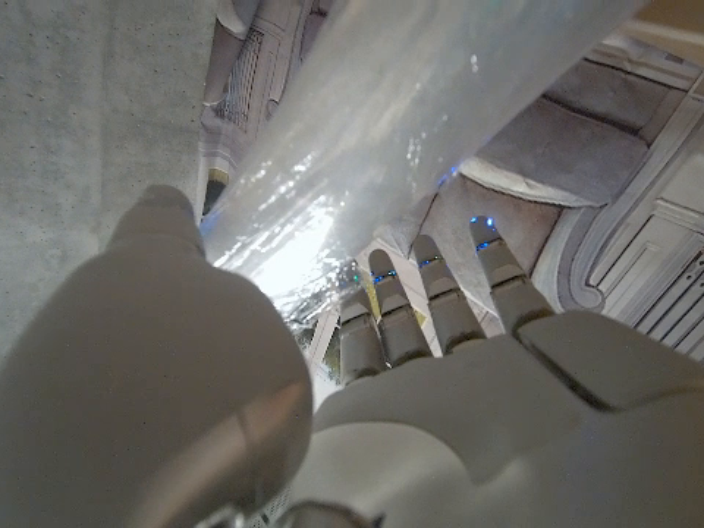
Q1. The surface at (662, 316) — depth in centimeters? Round it.
A1. 38

Q2. Depth to the surface at (654, 109), please. I need it in centimeters. Round it.
A2. 35

Q3. What distance is the surface at (44, 156) from the camera at in centimeters? Round it.
A3. 73

Q4. At what distance from the camera does the surface at (558, 91) appear in centimeters? Round it.
A4. 41

Q5. what is distance between the surface at (44, 156) and the surface at (662, 316)
I need it in centimeters. Round it.
A5. 111

Q6. What's nearer the camera in this picture, the surface at (688, 320) or the surface at (404, 261)?
A6. surface at (688, 320)

Q7. is the camera less than 30 cm away from the surface at (60, 33)
A7. No

